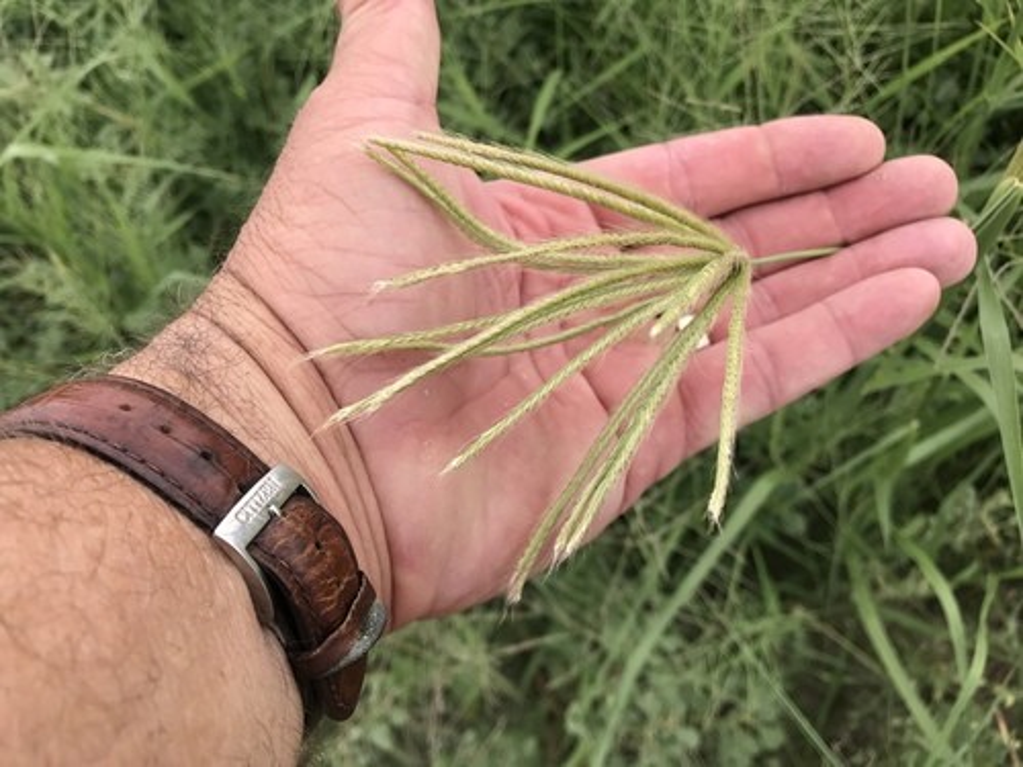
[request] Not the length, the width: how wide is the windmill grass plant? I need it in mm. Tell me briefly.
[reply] I'd put it at 94 mm.
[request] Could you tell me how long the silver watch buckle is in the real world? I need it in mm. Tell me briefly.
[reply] Around 31 mm long.
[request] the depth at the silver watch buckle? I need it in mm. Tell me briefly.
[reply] 342 mm, roughly.
